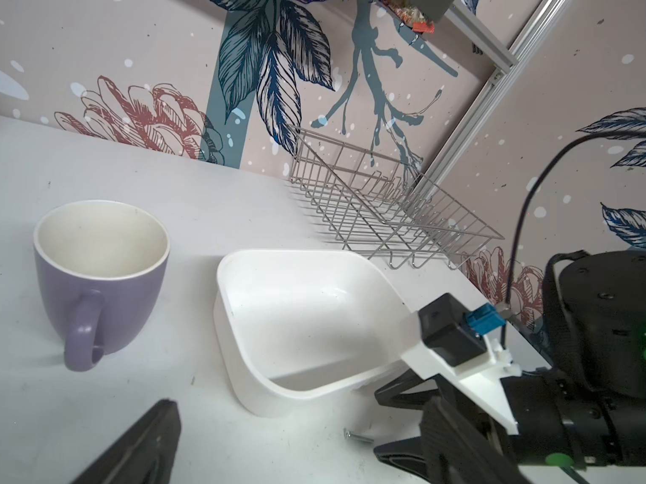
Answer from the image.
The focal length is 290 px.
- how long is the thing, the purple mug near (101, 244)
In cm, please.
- approximately 11.6 centimetres
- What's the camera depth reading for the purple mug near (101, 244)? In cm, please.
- approximately 24.4 centimetres
